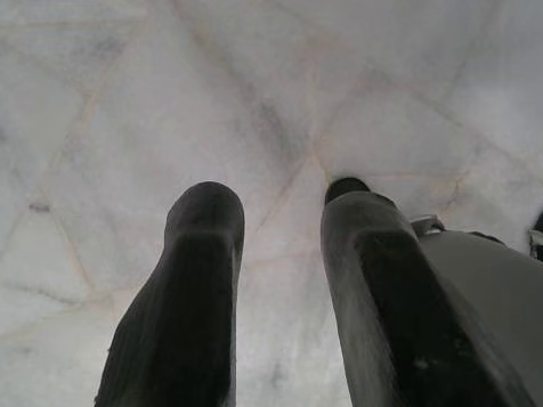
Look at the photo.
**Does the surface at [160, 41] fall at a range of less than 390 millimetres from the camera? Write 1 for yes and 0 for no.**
0

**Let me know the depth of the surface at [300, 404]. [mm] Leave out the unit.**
667

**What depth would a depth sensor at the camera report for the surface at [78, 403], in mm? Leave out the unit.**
690

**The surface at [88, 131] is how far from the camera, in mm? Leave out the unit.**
632

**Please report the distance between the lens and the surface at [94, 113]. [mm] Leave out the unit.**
629

